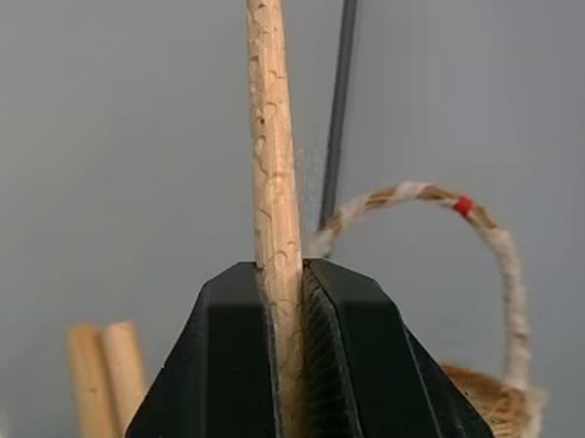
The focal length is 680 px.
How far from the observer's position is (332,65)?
79.1 centimetres

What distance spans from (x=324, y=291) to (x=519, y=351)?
46.4 centimetres

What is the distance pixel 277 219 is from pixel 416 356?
29mm

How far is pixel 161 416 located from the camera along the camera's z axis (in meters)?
0.065

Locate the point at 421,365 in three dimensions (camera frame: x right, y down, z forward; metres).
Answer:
(0.013, 0.016, 0.073)

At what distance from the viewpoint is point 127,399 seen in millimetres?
140

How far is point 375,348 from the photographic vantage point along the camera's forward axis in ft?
0.239

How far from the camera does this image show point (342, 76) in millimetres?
795

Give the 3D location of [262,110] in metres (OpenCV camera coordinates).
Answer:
(-0.005, -0.016, 0.100)

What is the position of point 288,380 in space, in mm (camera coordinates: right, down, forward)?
(-1, 21, 87)

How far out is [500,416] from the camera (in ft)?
1.587

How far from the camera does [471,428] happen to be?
68 mm

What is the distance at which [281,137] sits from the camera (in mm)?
98

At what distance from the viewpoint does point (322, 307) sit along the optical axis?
0.080 meters
